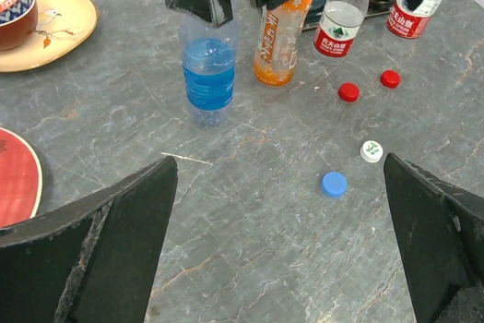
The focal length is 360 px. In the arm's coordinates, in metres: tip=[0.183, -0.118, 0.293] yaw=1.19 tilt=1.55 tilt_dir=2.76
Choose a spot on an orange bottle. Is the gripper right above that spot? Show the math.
Orange bottle: at (276, 55)
Where the gripper would land: (242, 308)
Gap right in the picture ~ 0.021 m
Gap up in the picture ~ 0.305 m
Picture right, in the arm's axes = (cos(yaw), sin(yaw)) = (cos(1.19), sin(1.19)) = (0.372, 0.928)
Picture up, in the arm's axes = (-sin(yaw), cos(yaw)) = (-0.928, 0.372)
Move = gap right * picture right + gap up * picture up = 0.021 * (0.372, 0.928) + 0.305 * (-0.928, 0.372) = (-0.275, 0.133) m
New position = tip + move = (0.183, -0.118) + (-0.275, 0.133) = (-0.092, 0.015) m
Distance to move = sqrt((-0.275)**2 + 0.133**2) = 0.305 m
Lined up (within 0.02 m)? 0.305 >= 0.02, so no
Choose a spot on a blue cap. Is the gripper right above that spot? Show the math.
Blue cap: at (333, 186)
Where the gripper would land: (242, 308)
Gap right in the picture ~ 0.105 m
Gap up in the picture ~ 0.142 m
Picture right, in the arm's axes = (cos(yaw), sin(yaw)) = (cos(1.19), sin(1.19)) = (0.372, 0.928)
Picture up, in the arm's axes = (-sin(yaw), cos(yaw)) = (-0.928, 0.372)
Move = gap right * picture right + gap up * picture up = 0.105 * (0.372, 0.928) + 0.142 * (-0.928, 0.372) = (-0.093, 0.150) m
New position = tip + move = (0.183, -0.118) + (-0.093, 0.150) = (0.090, 0.032) m
Distance to move = sqrt((-0.093)**2 + 0.150**2) = 0.176 m
Lined up (within 0.02 m)? 0.176 >= 0.02, so no
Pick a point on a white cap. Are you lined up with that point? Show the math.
White cap: at (372, 152)
Where the gripper would land: (242, 308)
Gap right in the picture ~ 0.167 m
Gap up in the picture ~ 0.199 m
Picture right, in the arm's axes = (cos(yaw), sin(yaw)) = (cos(1.19), sin(1.19)) = (0.372, 0.928)
Picture up, in the arm's axes = (-sin(yaw), cos(yaw)) = (-0.928, 0.372)
Move = gap right * picture right + gap up * picture up = 0.167 * (0.372, 0.928) + 0.199 * (-0.928, 0.372) = (-0.123, 0.229) m
New position = tip + move = (0.183, -0.118) + (-0.123, 0.229) = (0.060, 0.111) m
Distance to move = sqrt((-0.123)**2 + 0.229**2) = 0.260 m
Lined up (within 0.02 m)? 0.260 >= 0.02, so no
